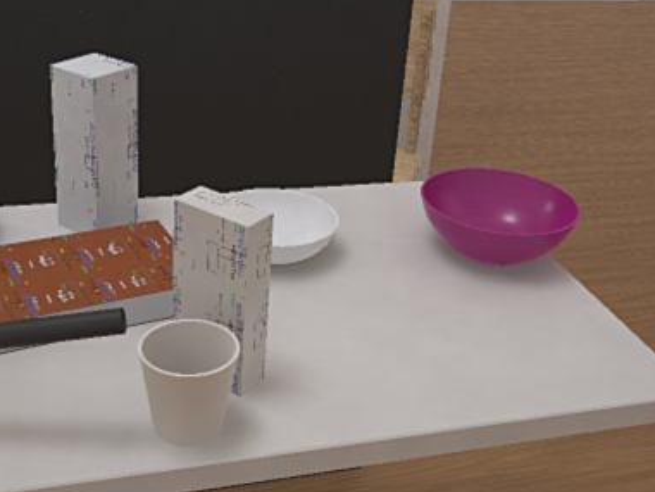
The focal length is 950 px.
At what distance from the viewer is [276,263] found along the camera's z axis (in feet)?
3.569

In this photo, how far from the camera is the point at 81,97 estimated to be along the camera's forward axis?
1.053 metres

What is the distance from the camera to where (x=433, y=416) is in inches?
34.73

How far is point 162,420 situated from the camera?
806 mm

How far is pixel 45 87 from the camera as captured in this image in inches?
56.29

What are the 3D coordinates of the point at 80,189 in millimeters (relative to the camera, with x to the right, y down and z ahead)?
(-292, -67, 1110)

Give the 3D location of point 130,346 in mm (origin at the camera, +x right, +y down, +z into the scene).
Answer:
(-196, 99, 942)

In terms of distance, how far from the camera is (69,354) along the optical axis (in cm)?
92.1

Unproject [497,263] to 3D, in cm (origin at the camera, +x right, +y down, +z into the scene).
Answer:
(20.0, 2.0, 112.7)

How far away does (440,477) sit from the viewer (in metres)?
1.999

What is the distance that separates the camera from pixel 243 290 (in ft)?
2.729

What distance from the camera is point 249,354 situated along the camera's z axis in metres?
0.872
